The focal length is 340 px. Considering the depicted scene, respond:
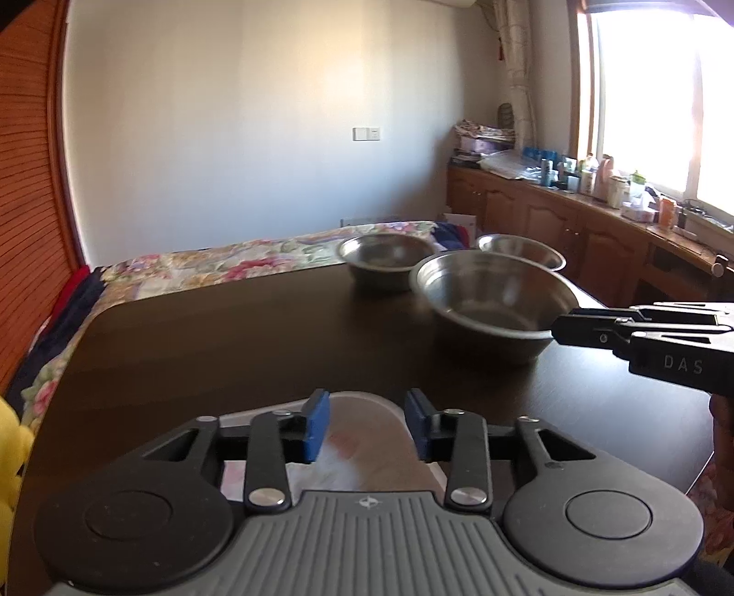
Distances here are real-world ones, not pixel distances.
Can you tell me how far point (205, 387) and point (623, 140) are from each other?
2123 mm

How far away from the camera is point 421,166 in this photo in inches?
82.86

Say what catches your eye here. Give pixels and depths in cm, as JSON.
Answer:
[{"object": "tray", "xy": [363, 454], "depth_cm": 20.5}]

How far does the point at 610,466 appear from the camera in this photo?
61mm

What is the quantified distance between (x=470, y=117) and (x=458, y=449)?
2499mm

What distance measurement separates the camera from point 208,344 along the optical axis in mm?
318

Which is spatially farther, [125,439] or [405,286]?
[405,286]

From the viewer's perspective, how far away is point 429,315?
371 millimetres

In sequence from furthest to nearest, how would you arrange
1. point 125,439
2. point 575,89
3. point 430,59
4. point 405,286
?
1. point 430,59
2. point 575,89
3. point 405,286
4. point 125,439

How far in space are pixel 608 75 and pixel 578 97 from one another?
290 millimetres

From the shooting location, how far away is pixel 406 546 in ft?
0.155

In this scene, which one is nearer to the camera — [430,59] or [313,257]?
[313,257]

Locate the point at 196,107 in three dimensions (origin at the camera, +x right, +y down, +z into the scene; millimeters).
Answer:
(-996, -1209, 1483)

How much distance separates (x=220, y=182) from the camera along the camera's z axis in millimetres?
1758

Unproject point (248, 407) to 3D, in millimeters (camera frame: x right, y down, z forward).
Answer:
(-96, 69, 251)

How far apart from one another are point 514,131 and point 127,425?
2.358 meters

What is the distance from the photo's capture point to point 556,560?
3.9cm

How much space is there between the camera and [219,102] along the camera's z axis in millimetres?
1516
